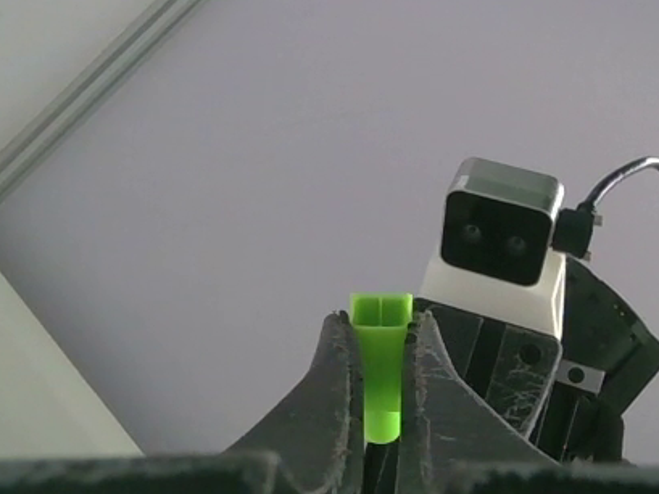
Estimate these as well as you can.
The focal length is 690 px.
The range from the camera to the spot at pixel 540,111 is 742 millimetres.
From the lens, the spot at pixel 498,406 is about 235 millimetres away.
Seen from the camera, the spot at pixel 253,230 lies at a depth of 803 millimetres.
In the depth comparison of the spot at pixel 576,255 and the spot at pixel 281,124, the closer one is the spot at pixel 576,255.
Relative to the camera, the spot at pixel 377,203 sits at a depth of 776 millimetres.
